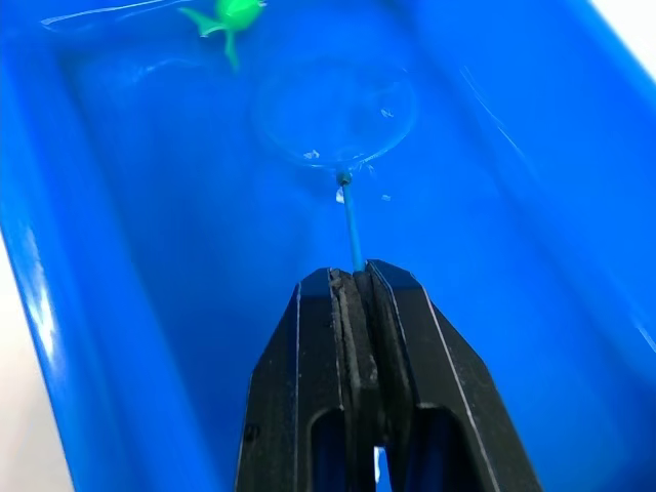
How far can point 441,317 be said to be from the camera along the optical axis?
0.068m

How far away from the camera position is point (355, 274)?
88 millimetres

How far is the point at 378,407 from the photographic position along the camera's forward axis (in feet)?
0.199

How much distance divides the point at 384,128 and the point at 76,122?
125mm

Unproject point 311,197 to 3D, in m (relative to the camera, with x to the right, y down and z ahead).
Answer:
(-0.007, -0.018, 0.161)

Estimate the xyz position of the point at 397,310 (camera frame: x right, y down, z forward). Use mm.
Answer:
(12, 11, 68)

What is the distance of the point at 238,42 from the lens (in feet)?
0.582

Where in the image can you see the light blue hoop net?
(334, 111)

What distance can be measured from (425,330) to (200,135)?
0.134m

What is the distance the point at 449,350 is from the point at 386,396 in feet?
0.040

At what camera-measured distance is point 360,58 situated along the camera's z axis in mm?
185

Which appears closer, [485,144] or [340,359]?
[340,359]

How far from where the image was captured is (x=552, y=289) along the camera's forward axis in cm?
16.1

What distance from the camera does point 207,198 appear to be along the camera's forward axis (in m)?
0.155

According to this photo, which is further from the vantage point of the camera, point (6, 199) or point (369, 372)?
point (6, 199)

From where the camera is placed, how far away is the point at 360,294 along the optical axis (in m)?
0.078
